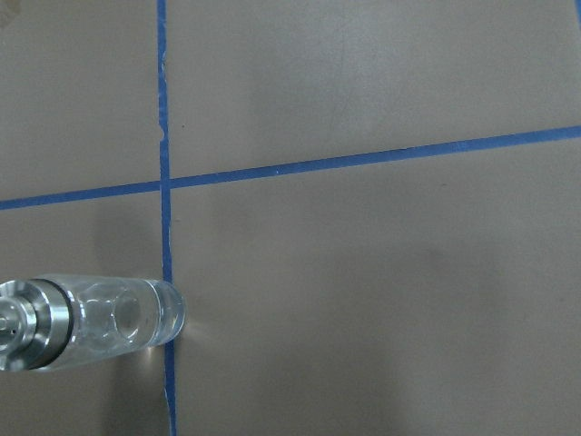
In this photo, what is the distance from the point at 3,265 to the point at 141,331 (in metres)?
0.218

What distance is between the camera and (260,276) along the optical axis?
0.389 m

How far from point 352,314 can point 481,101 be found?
0.737ft

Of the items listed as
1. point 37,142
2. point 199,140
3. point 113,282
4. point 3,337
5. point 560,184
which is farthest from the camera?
point 37,142

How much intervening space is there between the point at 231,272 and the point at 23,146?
0.274m

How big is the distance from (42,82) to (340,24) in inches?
12.98

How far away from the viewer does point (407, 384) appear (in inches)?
13.95

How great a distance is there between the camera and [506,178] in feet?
1.201

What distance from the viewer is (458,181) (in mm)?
372

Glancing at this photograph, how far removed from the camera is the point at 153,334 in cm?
34.4

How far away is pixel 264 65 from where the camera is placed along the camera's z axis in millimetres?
420

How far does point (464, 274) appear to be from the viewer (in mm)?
360

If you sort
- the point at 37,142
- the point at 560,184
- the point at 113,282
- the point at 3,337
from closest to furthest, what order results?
the point at 3,337
the point at 113,282
the point at 560,184
the point at 37,142

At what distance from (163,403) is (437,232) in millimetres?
292

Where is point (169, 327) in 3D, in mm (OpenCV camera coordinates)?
(-107, 97, 366)

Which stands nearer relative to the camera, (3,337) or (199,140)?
(3,337)

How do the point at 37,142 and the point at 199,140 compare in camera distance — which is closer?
the point at 199,140

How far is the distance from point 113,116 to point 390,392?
380 millimetres

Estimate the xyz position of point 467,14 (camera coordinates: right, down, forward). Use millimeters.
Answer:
(165, -190, 394)

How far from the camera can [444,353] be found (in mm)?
353

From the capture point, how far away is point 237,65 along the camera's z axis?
42.5 cm

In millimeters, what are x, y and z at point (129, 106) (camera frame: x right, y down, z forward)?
(-170, -115, 439)

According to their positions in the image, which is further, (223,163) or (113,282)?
(223,163)
